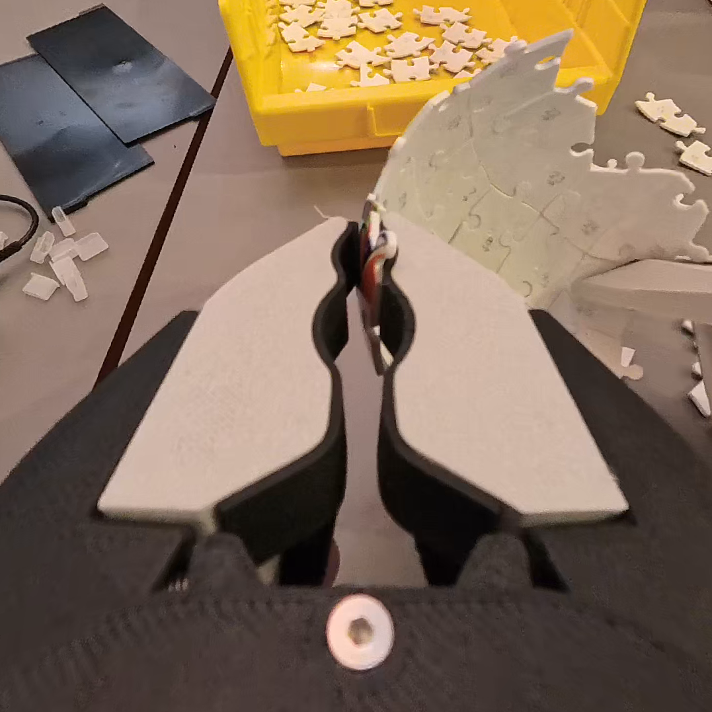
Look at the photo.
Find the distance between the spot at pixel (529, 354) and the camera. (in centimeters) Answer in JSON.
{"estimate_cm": 8.6}
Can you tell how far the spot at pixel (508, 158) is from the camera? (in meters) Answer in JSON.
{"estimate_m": 0.161}
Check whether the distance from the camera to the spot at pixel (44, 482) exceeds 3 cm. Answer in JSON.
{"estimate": true}
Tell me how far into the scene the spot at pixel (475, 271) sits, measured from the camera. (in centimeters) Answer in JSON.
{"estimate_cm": 10.3}
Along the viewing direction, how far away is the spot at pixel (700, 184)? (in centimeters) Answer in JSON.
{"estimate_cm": 29.8}
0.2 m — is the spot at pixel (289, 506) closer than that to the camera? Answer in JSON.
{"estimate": true}
